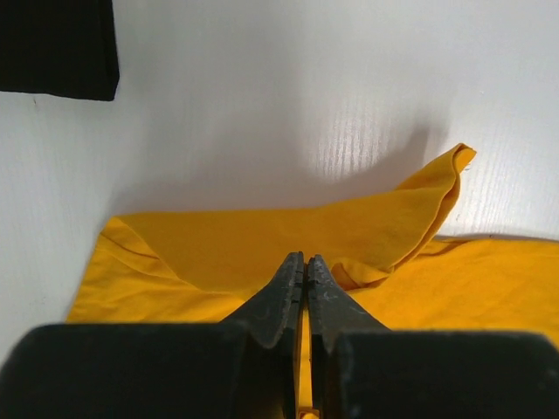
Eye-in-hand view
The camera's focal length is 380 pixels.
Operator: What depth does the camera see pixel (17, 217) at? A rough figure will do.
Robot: about 26 cm
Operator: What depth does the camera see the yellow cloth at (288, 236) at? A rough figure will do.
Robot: about 24 cm
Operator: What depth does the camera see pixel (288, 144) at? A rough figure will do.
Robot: about 23 cm
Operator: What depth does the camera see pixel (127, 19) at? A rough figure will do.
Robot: about 22 cm
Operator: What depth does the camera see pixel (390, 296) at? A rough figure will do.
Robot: about 27 cm
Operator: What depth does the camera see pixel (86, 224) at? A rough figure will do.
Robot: about 26 cm
